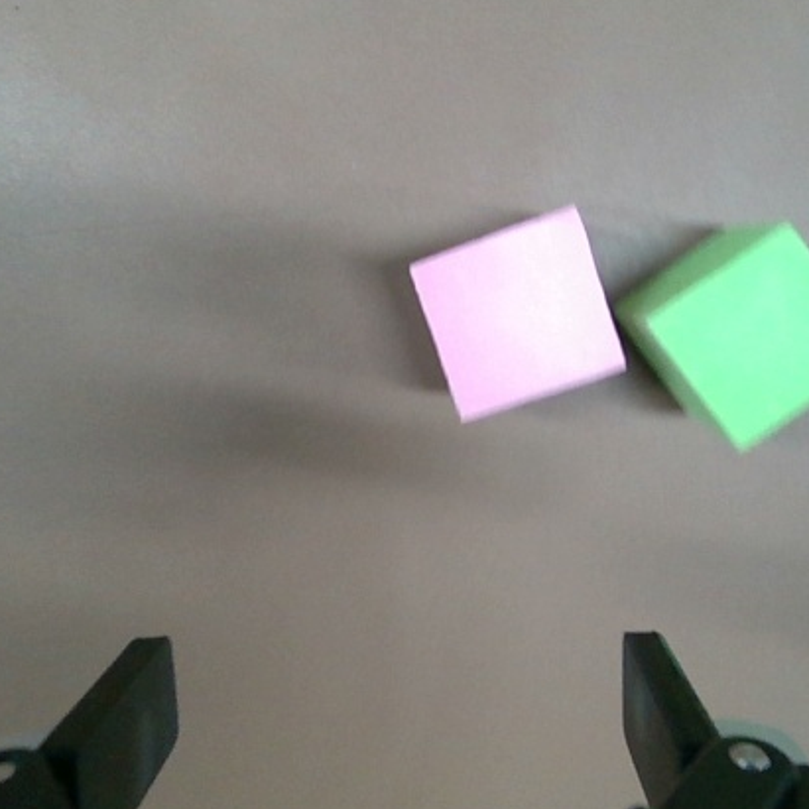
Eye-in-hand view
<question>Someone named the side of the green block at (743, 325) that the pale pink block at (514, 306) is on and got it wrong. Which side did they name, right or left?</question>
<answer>right</answer>
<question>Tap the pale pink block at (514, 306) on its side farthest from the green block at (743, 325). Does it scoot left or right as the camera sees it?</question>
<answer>right</answer>
